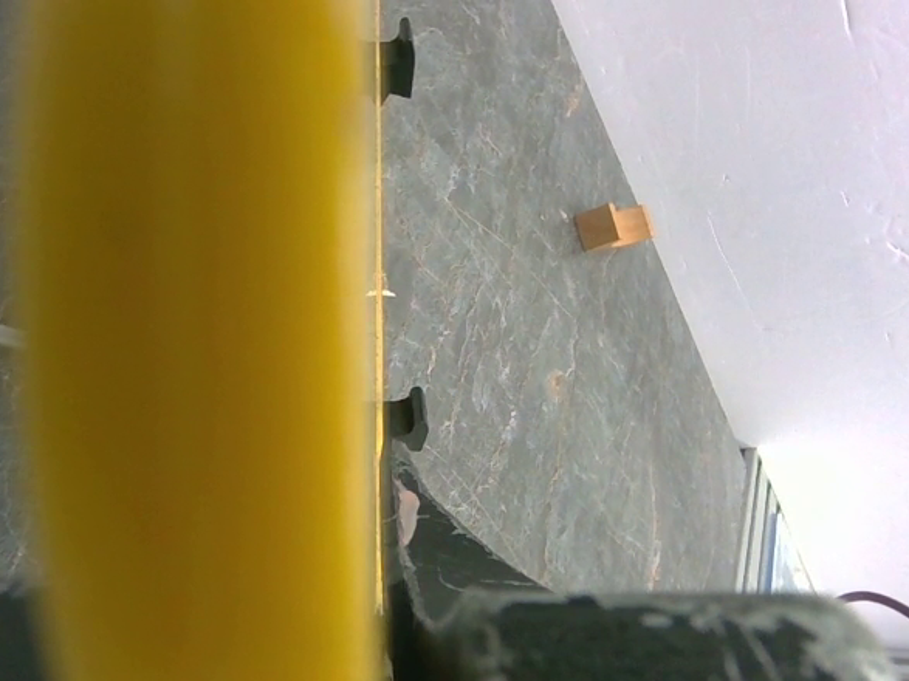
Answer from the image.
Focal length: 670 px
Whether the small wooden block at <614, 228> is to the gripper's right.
yep
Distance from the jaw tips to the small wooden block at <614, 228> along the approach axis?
about 26.6 centimetres
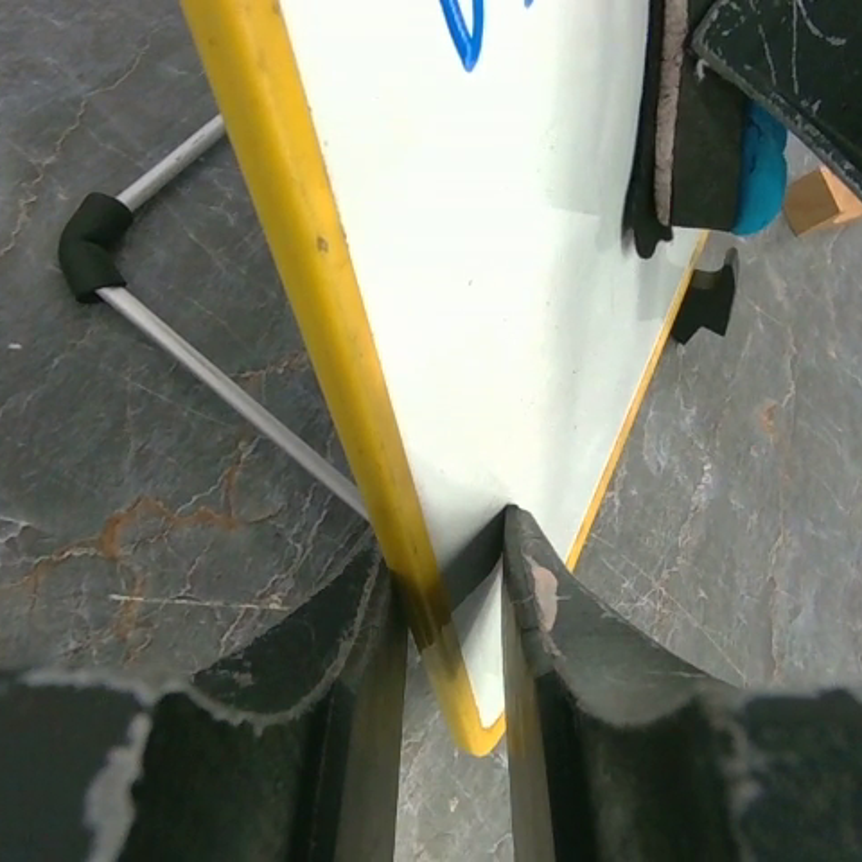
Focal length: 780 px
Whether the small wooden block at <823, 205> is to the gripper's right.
yep
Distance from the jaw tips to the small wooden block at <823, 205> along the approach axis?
about 24.7 centimetres
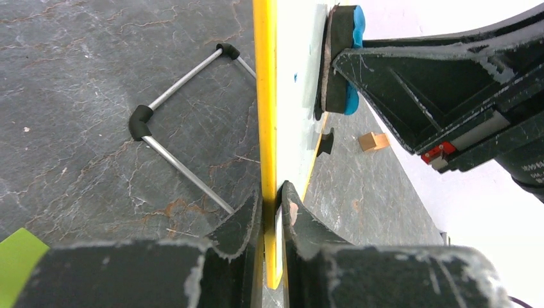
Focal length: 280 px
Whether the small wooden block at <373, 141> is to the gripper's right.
yep
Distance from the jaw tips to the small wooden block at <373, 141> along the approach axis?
about 22.3 centimetres
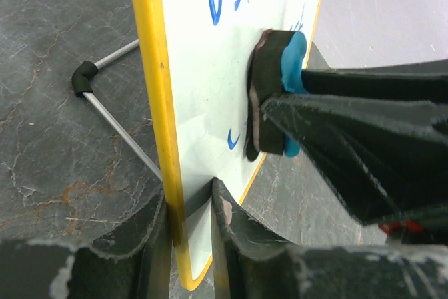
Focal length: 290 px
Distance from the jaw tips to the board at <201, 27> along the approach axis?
about 0.7 centimetres
